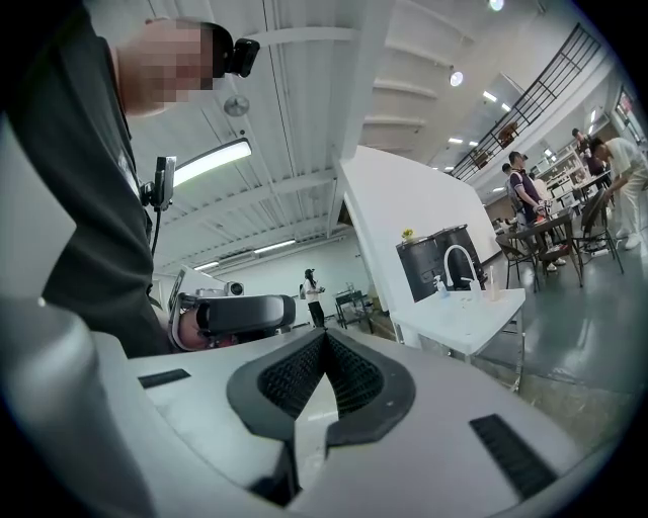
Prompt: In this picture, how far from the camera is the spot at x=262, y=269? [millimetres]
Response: 4565 millimetres

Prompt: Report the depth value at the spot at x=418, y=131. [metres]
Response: 5.334 metres

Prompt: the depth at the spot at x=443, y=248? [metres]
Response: 2.040 metres

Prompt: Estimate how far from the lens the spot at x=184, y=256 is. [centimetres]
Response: 339.1 centimetres

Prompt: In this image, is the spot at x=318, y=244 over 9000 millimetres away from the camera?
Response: no

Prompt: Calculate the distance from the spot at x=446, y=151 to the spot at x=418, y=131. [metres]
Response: 2.281 metres

